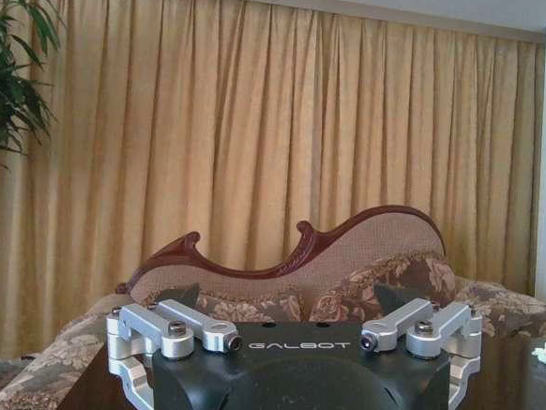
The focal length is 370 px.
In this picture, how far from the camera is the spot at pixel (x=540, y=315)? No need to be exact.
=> 1.35 metres
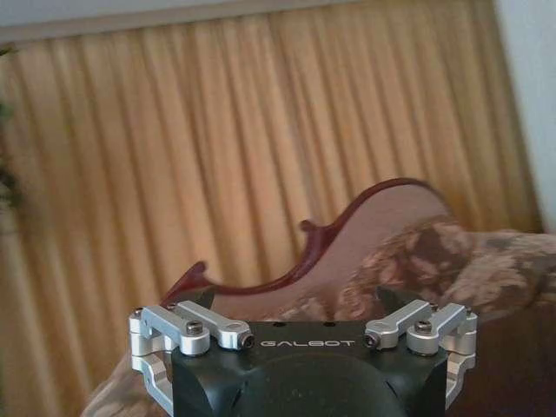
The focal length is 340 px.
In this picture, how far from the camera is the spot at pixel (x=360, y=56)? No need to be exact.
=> 2.42 metres
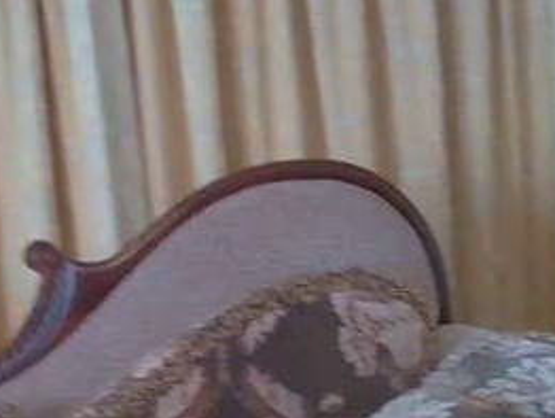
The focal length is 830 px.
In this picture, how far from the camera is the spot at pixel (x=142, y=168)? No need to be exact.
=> 2.21 metres
